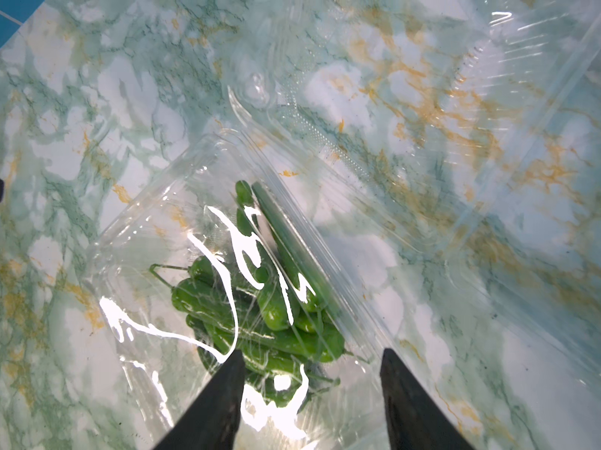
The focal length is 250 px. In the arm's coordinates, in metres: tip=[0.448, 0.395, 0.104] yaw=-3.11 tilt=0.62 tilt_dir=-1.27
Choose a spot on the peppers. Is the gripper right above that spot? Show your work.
Peppers: at (275, 308)
Where the gripper would land: (322, 325)
Offset right in the picture ≈ -0.026 m
Offset up in the picture ≈ 0.010 m
Picture right, in the arm's axes = (cos(yaw), sin(yaw)) = (cos(-3.11), sin(-3.11)) = (-1.000, -0.032)
Picture up, in the arm's axes = (-sin(yaw), cos(yaw)) = (0.032, -1.000)
Move = offset right × picture right + offset up × picture up = -0.026 × (-1.000, -0.032) + 0.010 × (0.032, -1.000) = (0.026, -0.009) m
Goal = tip + move = (0.448, 0.395) + (0.026, -0.009) = (0.474, 0.386) m
Distance to move = √(0.026² + (-0.009)²) = 0.028 m
Lined up (within 0.02 m)? 0.028 ≥ 0.02, so no
